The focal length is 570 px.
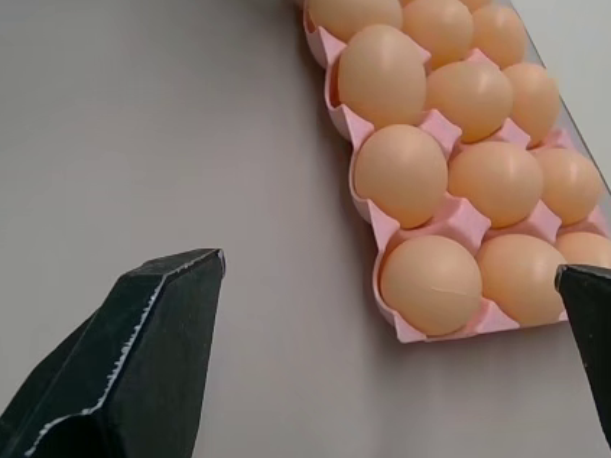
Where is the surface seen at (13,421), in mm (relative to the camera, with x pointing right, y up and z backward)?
(-29, -19, -59)

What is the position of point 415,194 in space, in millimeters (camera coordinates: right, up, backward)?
(43, 14, -222)

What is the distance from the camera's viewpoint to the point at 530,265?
0.224 meters

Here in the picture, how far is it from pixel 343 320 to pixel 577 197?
12.7 centimetres

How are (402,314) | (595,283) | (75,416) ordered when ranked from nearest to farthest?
(75,416) < (595,283) < (402,314)

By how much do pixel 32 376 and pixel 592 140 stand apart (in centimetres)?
36.8

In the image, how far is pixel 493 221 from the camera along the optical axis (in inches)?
9.51

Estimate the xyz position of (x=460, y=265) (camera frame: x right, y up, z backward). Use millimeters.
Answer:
(57, -13, -207)

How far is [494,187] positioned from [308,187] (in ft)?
0.264

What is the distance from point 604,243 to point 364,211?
11.5 centimetres

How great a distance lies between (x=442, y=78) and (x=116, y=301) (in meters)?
0.226

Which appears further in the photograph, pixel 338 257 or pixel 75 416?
pixel 338 257

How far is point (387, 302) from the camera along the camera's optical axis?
211 mm

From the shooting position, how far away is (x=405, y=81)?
24.0 cm

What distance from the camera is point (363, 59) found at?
0.243 m

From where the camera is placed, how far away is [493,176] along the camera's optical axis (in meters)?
0.238

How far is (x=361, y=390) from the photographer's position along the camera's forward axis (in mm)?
211

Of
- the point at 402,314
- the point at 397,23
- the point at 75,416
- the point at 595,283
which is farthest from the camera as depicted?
the point at 397,23

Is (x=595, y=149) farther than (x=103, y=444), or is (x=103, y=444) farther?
(x=595, y=149)

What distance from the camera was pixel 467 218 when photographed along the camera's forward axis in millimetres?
233

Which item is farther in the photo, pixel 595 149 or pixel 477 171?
pixel 595 149

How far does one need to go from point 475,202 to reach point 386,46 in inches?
3.04

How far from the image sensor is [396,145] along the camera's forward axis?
0.223 meters
